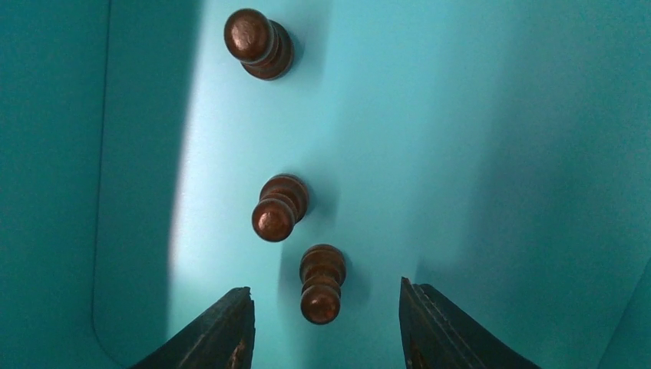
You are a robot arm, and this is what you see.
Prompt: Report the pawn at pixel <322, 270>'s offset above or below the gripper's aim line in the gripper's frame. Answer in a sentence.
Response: Shift 0.006 m up to line up.

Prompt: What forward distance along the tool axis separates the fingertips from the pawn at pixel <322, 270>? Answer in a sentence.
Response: The pawn at pixel <322, 270> is 0.008 m ahead.

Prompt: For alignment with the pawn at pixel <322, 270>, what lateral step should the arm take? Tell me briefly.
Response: 0.004 m left or so.

